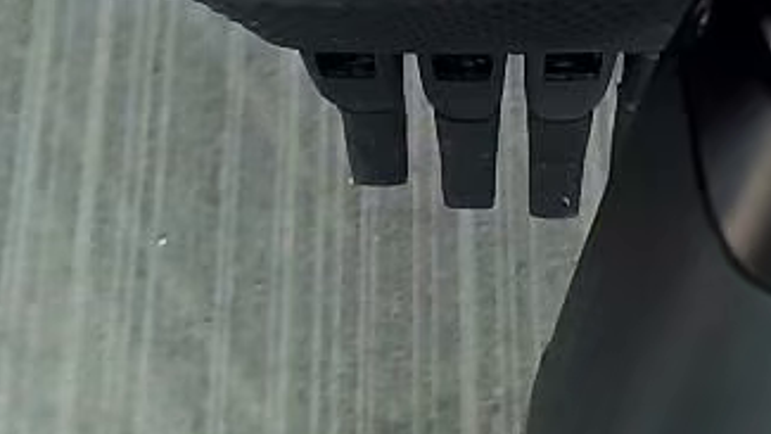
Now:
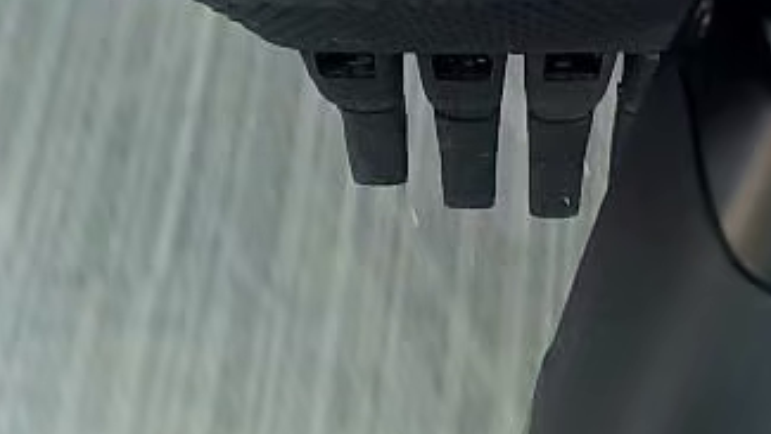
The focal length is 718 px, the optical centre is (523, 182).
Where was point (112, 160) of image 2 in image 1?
out of view
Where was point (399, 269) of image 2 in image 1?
[148, 302]
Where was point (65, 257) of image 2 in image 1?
out of view
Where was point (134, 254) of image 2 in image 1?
out of view
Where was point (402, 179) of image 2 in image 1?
on the gripper
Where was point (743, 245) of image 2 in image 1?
on the gripper
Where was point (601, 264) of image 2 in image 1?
on the gripper
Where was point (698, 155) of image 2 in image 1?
on the gripper
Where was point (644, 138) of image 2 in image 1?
on the gripper
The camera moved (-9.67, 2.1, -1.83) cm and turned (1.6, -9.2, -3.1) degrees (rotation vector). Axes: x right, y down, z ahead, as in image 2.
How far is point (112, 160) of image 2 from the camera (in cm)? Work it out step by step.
In image 1: out of view, so can't triangulate
Depth by eye ~ 63.0 cm
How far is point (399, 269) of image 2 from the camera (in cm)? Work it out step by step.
In image 1: (148, 302)
Lens distortion: small
Corrected for the turn = (148, 302) rotated by (-1.6, 9.2, 3.1) degrees = (277, 298)
Parallax in x = 277 - 399 = -122 px
Pixels from centre = 277 - 523 = -246 px
Depth = (focal length * move right - pixels from centre * move ahead) / parallax = (718 * (-9.67) - (-246) * (-1.83)) / (-122) = (-6943.06 - 450.18) / (-122) = -7393.24 / (-122) = 60.6 cm
